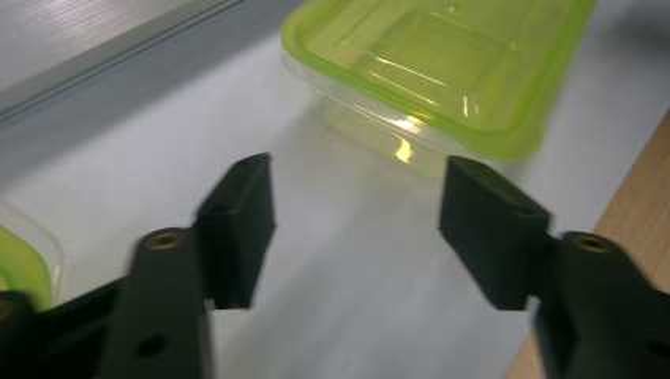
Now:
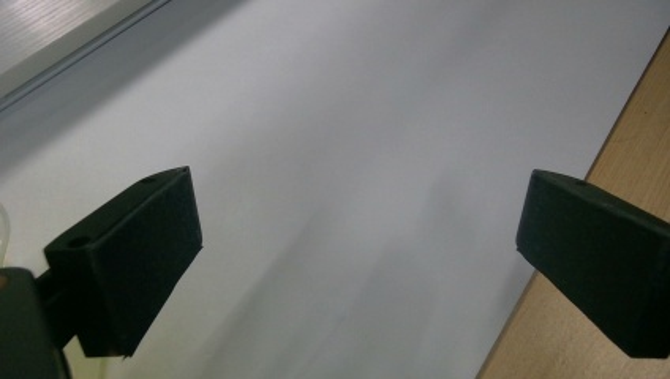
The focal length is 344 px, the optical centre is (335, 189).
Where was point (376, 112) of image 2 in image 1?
[394, 161]
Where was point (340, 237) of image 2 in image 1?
[352, 280]
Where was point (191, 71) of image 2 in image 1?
[220, 95]
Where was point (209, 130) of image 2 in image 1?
[233, 157]
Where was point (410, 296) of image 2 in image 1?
[413, 344]
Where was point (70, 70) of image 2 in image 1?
[99, 76]
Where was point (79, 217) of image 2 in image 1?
[99, 229]
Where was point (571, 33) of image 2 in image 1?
[575, 108]
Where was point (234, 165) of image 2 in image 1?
hidden
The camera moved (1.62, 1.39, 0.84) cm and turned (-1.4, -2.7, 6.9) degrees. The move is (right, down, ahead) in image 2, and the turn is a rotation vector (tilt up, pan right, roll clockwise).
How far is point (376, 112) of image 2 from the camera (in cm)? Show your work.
Same point in image 1: (394, 161)
Lens distortion: small
With the camera's turn undone = (394, 161) rotated by (1.4, 2.7, -6.9) degrees = (407, 144)
Disparity in y = 144 - 112 = 32 px
Pixels from centre = 144 - 189 = -45 px
Depth = (focal length * move down - pixels from centre * move ahead) / disparity = (344 * 1.39 - (-45) * 0.84) / 32 = (478.16 - (-37.8)) / 32 = 515.96 / 32 = 16.1 cm
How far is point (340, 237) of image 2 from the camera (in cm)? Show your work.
Same point in image 1: (352, 280)
Lens distortion: small
With the camera's turn undone = (352, 280) rotated by (1.4, 2.7, -6.9) degrees = (378, 268)
Disparity in x = 378 - 340 = 38 px
Pixels from centre = 378 - 335 = 43 px
Depth = (focal length * move right - pixels from centre * move ahead) / disparity = (344 * 1.62 - 43 * 0.84) / 38 = (557.28 - 36.12) / 38 = 521.16 / 38 = 13.7 cm
